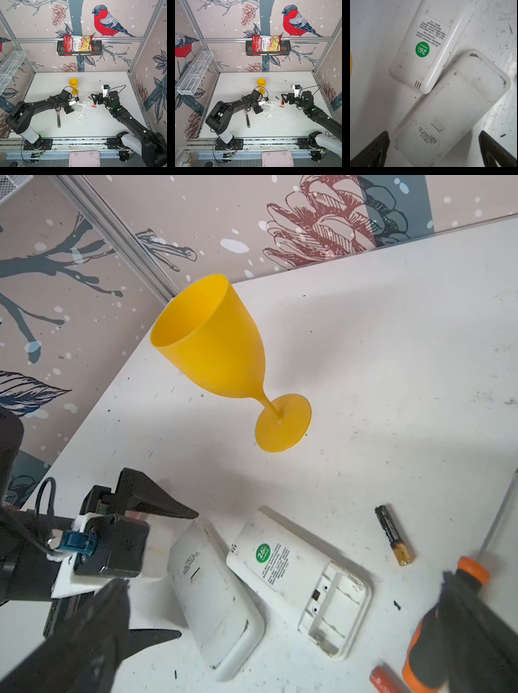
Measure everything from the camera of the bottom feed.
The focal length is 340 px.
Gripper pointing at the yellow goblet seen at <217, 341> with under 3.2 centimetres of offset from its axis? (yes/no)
no
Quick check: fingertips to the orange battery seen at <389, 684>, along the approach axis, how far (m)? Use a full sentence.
Looking down the gripper's axis, the fingertips are behind the orange battery seen at <389, 684> by 0.049 metres.
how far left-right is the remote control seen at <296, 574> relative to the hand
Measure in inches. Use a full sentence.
Taken left-right from the claw, the remote control seen at <296, 574> is located 0.5 inches right.
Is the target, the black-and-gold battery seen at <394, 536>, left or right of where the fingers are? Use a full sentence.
To line up with the black-and-gold battery seen at <394, 536>, the gripper must shift right.
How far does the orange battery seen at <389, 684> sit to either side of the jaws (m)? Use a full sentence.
With respect to the gripper tips, the lateral displacement of the orange battery seen at <389, 684> is 0.067 metres right.
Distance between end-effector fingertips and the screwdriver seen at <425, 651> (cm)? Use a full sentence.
The Euclidean distance from the gripper fingertips to the screwdriver seen at <425, 651> is 15.7 centimetres.
